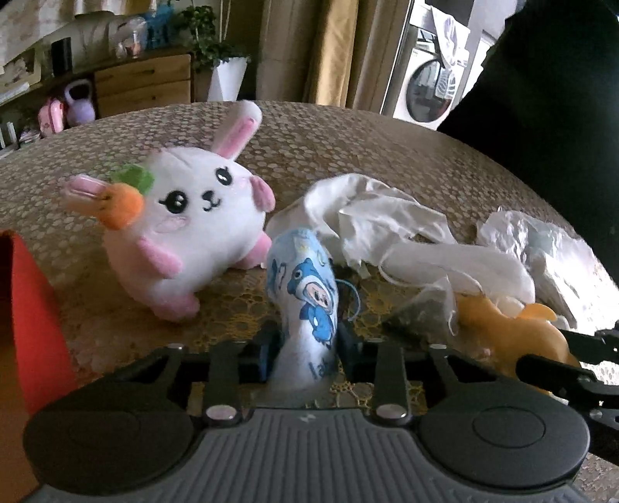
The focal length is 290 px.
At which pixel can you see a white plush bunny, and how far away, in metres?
[185, 228], 0.134 metres

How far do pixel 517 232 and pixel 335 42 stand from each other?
134.4 centimetres

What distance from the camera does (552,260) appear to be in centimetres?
21.5

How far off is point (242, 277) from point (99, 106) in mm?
1442

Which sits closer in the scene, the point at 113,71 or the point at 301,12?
the point at 113,71

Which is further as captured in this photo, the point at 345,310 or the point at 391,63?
the point at 391,63

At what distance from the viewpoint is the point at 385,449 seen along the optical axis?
0.046 meters

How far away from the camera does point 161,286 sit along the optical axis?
13.7 cm

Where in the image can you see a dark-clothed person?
(553, 97)

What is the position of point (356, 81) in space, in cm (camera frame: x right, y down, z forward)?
(25.8, -92.9, 131.2)

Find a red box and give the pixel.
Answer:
(27,321)

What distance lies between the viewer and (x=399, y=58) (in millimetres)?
1226

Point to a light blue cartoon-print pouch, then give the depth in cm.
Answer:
(307,306), 12.4 cm

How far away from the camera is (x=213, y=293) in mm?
187

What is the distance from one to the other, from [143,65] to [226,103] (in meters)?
1.035

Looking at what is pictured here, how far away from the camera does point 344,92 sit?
4.448 feet

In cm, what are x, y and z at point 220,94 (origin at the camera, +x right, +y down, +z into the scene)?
(-46.4, -86.6, 132.0)

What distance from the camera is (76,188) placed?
0.114 metres

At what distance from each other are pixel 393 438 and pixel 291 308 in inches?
3.21

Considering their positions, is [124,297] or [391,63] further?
[391,63]

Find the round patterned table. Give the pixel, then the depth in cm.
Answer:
[348,147], 38.0 cm

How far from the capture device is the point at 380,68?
124.2 centimetres
